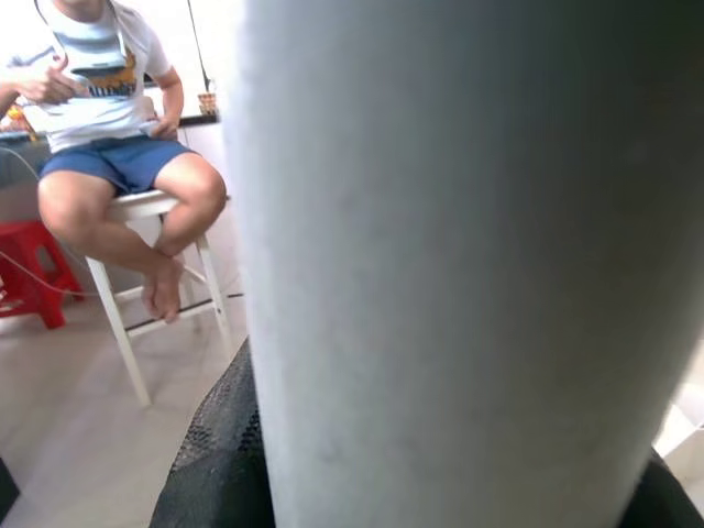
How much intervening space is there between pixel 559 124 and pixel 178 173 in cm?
119.0

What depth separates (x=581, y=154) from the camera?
4.1cm

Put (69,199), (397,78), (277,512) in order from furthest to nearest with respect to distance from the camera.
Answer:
1. (69,199)
2. (277,512)
3. (397,78)

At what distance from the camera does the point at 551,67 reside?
3.9cm

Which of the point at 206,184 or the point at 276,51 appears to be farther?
the point at 206,184

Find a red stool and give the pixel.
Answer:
[33,271]

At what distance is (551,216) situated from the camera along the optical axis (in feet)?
0.14

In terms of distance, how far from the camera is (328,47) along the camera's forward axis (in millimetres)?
42

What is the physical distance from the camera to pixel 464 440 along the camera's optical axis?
0.178ft

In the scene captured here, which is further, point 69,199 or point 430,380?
point 69,199

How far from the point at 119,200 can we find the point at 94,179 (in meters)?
0.08

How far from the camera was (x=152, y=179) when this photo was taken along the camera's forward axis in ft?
3.75

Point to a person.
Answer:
[98,122]

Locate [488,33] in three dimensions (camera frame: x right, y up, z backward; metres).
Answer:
(0.012, 0.020, -0.038)

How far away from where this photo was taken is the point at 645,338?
50mm

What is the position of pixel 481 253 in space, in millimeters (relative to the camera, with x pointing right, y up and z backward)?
(13, 1, -46)

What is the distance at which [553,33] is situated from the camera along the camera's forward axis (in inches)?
1.48

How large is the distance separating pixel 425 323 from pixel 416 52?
2.7 centimetres

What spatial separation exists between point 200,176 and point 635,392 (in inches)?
45.61

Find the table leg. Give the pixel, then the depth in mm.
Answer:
(463, 264), 46 mm
